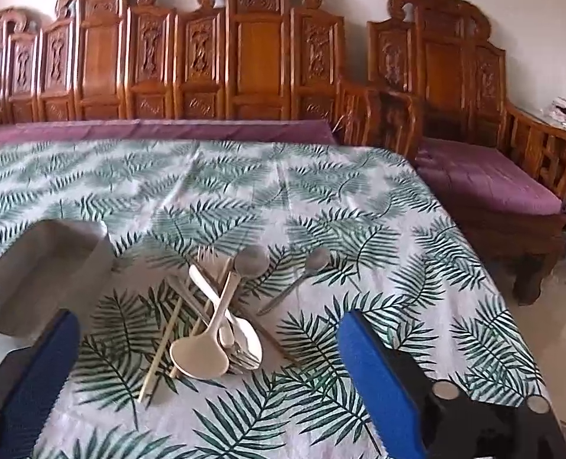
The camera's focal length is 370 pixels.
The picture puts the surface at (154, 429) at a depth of 10.2 inches.
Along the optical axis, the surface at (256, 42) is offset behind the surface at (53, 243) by 36.6 inches.
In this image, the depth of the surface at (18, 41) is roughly 50.9 inches.
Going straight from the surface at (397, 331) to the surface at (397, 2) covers 57.6 inches.
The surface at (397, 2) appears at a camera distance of 51.1 inches.
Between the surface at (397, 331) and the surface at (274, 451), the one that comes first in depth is the surface at (274, 451).
